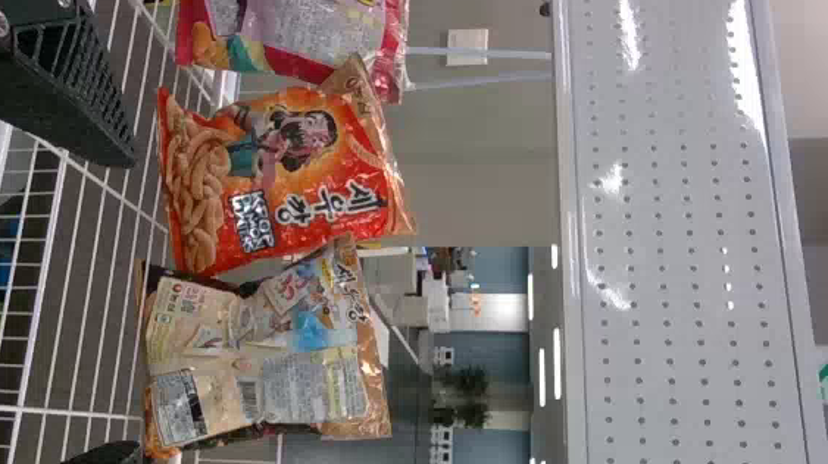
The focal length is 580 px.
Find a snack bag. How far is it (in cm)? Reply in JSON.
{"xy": [280, 12], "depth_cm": 52.6}
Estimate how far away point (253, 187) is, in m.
0.503
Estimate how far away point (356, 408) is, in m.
0.453
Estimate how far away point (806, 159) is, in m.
1.535
